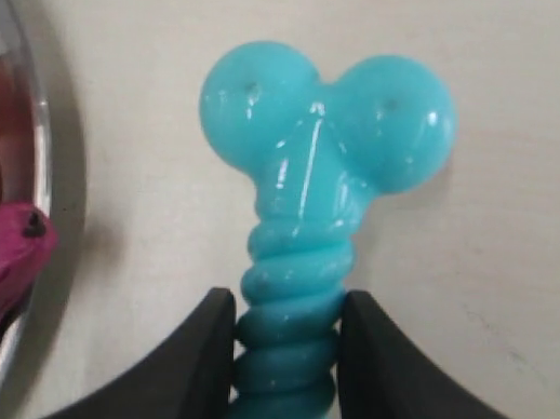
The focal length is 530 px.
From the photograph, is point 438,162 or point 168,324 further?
point 168,324

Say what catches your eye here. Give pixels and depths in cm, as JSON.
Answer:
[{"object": "turquoise bone", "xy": [305, 229], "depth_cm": 11.4}]

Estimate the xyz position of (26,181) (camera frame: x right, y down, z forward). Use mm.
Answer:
(-69, -8, 145)

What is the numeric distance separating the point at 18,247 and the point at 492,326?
122 mm

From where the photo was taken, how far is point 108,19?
16.2 cm

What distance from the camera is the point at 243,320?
0.116m

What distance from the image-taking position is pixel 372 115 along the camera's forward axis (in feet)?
0.372

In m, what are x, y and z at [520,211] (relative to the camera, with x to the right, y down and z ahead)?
(0.069, 0.000, 0.154)

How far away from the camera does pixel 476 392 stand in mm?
148

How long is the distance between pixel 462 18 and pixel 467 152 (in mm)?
42

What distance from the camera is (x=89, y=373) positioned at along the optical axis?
5.89 inches

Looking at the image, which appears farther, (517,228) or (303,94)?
(517,228)

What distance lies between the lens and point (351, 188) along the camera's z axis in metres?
0.117

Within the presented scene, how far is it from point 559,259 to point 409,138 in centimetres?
7.1

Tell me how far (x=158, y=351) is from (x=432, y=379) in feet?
0.142

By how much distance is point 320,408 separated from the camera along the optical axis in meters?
0.112

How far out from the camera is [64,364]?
150 mm

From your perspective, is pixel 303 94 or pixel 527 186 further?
pixel 527 186
